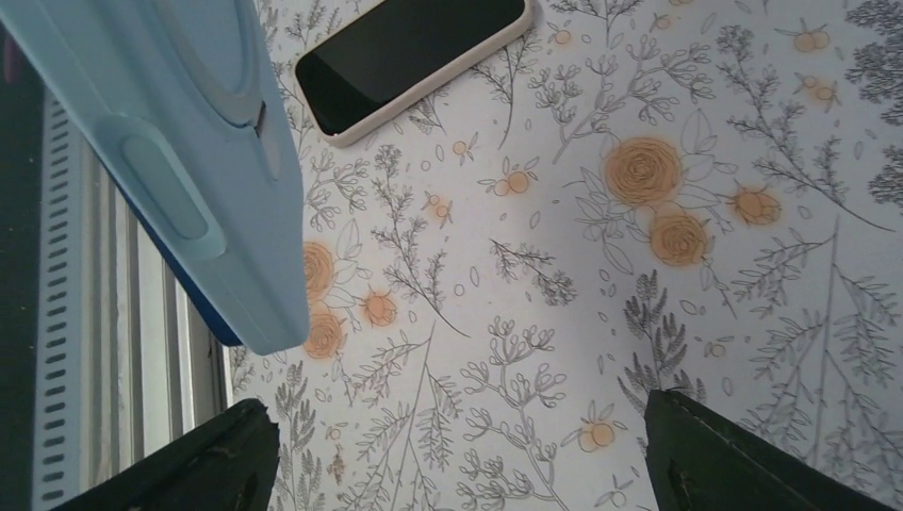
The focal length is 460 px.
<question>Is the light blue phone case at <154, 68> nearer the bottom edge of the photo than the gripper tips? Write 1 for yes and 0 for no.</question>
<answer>0</answer>
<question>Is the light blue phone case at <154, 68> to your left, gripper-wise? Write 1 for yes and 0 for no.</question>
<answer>1</answer>
